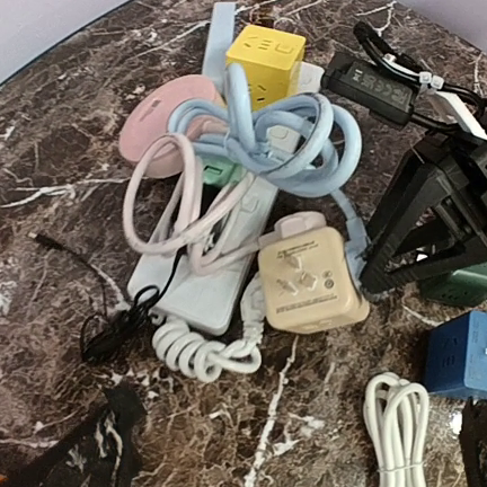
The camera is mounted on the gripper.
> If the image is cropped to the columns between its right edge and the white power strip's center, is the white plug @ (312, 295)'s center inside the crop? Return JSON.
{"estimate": "yes"}
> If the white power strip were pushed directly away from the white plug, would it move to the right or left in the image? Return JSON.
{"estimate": "left"}
